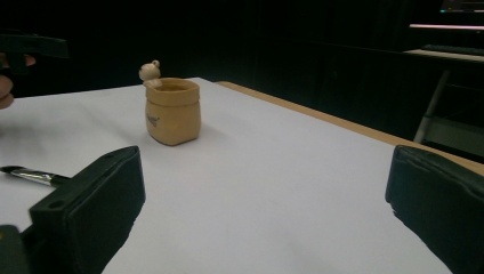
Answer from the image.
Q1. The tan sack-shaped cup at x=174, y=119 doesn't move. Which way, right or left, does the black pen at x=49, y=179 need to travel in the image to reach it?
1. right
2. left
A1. 1

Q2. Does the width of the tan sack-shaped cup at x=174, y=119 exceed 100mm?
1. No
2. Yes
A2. 1

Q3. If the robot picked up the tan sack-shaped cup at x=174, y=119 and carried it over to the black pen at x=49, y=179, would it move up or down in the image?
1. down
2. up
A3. 1

